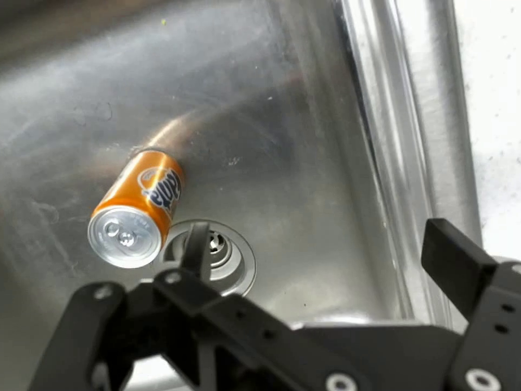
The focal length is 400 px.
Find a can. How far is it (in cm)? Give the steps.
Pixel: (138, 199)
Endpoints: (109, 189), (169, 229)
Span in pixels = √((169 − 109)² + (229 − 189)²) = 72 px
True span ≈ 5.4 cm
Depth = focal length × true span / span in pixels = 400 × 5.4 / 72 = 30.0 cm
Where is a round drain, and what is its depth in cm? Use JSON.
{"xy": [224, 260], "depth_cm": 44.8}
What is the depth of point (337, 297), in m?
0.430
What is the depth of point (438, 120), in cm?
21.5
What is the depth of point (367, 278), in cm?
41.3
